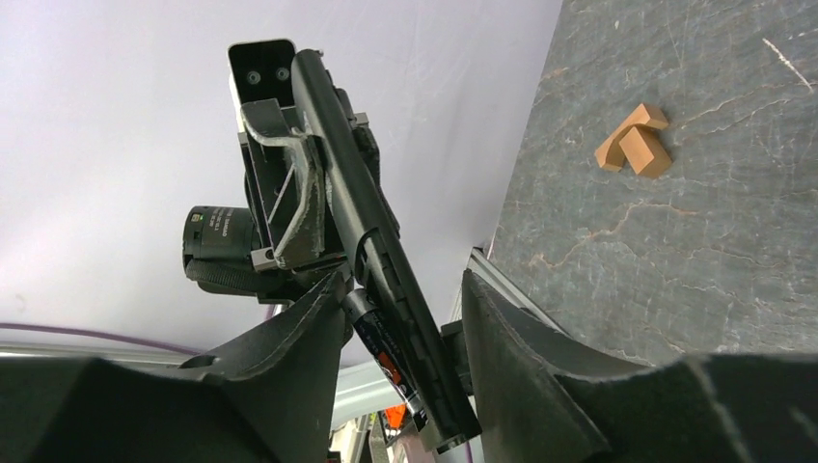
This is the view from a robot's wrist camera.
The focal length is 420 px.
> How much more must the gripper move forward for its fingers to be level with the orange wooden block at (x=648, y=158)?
23.2 cm.
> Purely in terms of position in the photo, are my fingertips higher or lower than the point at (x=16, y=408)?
Higher.
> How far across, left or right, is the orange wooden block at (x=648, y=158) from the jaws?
23.9 cm right.
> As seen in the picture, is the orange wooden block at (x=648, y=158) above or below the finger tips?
Above.
